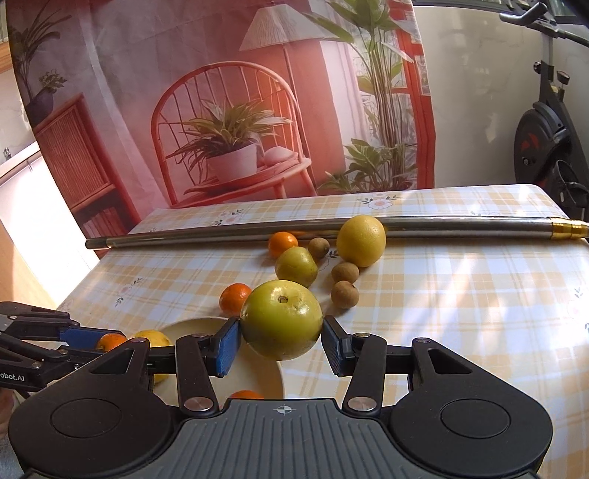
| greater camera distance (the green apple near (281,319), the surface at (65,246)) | The surface at (65,246). |
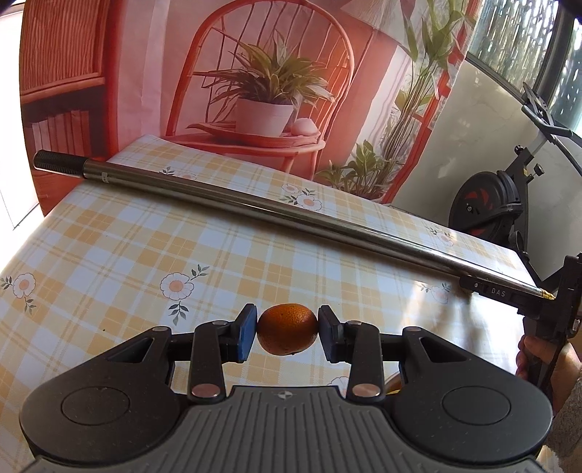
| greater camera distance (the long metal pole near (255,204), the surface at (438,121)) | The surface at (438,121). |
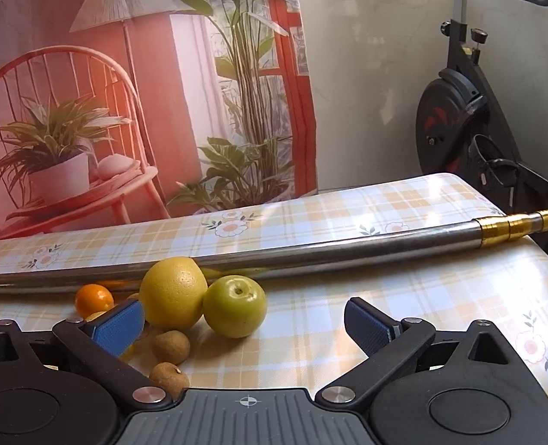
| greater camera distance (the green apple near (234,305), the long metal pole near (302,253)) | The long metal pole. |
